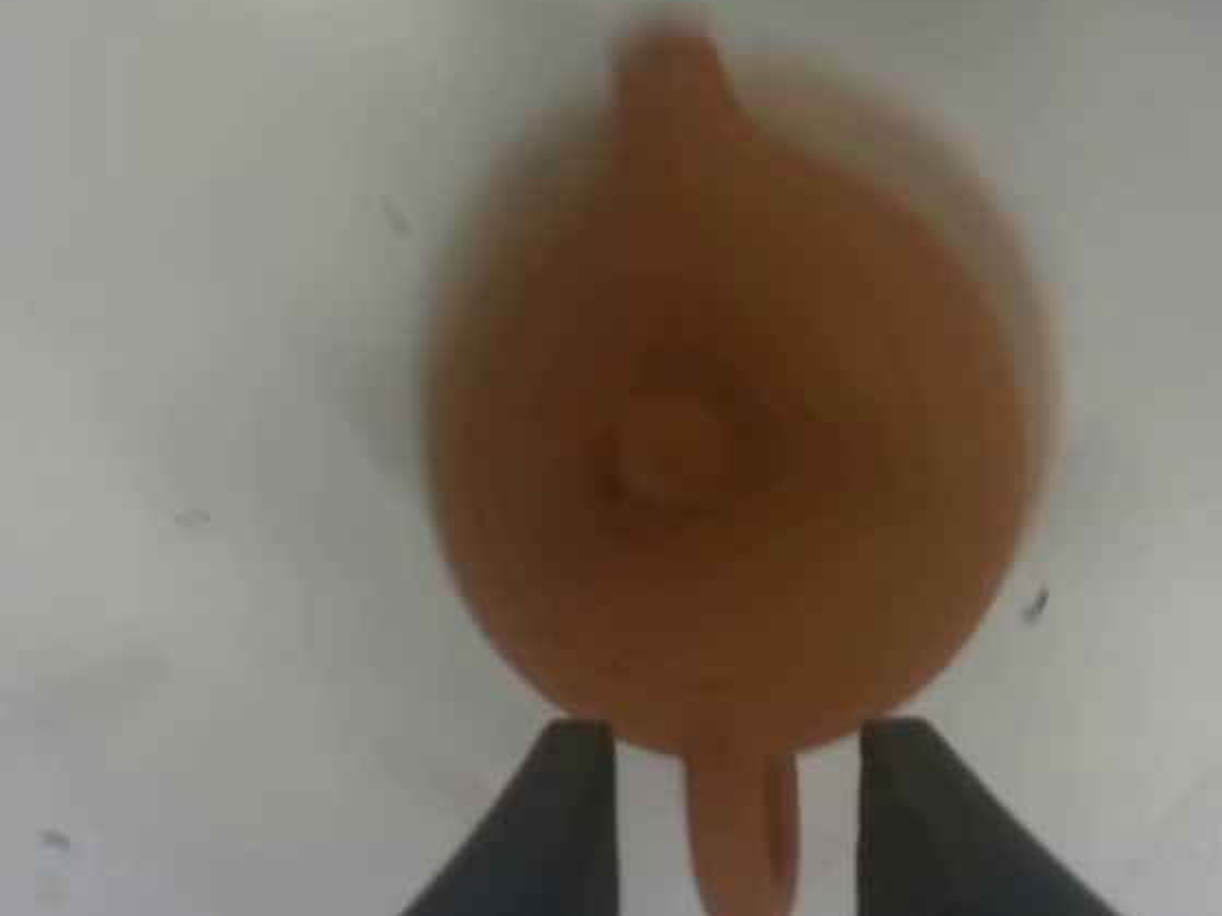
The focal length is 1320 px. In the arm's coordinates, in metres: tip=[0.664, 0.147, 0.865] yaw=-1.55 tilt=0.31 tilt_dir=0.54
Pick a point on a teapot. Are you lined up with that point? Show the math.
Teapot: at (722, 475)
Going straight down, the gripper lands at: (832, 510)
Gap right in the picture ≈ -0.020 m
Gap up in the picture ≈ 0.006 m
Picture right, in the arm's axes = (cos(yaw), sin(yaw)) = (cos(-1.55), sin(-1.55)) = (0.021, -1.000)
Picture up, in the arm's axes = (-sin(yaw), cos(yaw)) = (1.000, 0.021)
Move = gap right × picture right + gap up × picture up = -0.020 × (0.021, -1.000) + 0.006 × (1.000, 0.021) = (0.006, 0.020) m
Target = tip + move = (0.664, 0.147) + (0.006, 0.020) = (0.670, 0.167) m
Length of the move = √(0.006² + 0.020²) = 0.021 m
Lined up (within 0.02 m)? 0.021 ≥ 0.02, so no
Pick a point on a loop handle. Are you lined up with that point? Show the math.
Loop handle: at (739, 868)
Going straight down, the gripper lands at: (832, 510)
Gap right in the picture ≈ -0.019 m
Gap up in the picture ≈ -0.075 m
Picture right, in the arm's axes = (cos(yaw), sin(yaw)) = (cos(-1.55), sin(-1.55)) = (0.021, -1.000)
Picture up, in the arm's axes = (-sin(yaw), cos(yaw)) = (1.000, 0.021)
Move = gap right × picture right + gap up × picture up = -0.019 × (0.021, -1.000) + (-0.075) × (1.000, 0.021) = (-0.075, 0.017) m
Target = tip + move = (0.664, 0.147) + (-0.075, 0.017) = (0.589, 0.164) m
Length of the move = √((-0.075)² + 0.017²) = 0.077 m
Lined up (within 0.02 m)? 0.077 ≥ 0.02, so no
